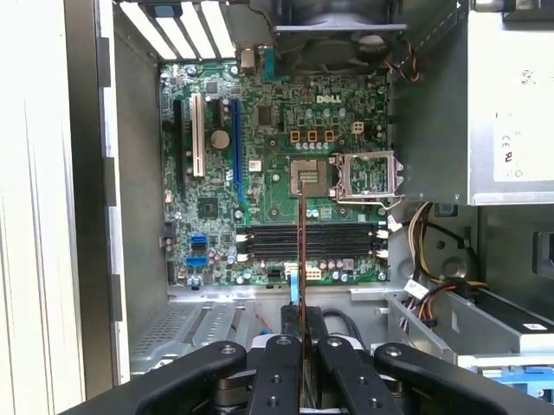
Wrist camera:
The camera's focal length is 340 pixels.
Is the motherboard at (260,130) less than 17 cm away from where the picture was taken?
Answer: No
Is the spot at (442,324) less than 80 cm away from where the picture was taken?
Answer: Yes
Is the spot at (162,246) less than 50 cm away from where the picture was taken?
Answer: Yes
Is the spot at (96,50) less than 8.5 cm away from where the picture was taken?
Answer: No
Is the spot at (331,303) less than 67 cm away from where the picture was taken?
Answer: Yes
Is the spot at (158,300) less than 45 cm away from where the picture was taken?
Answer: Yes
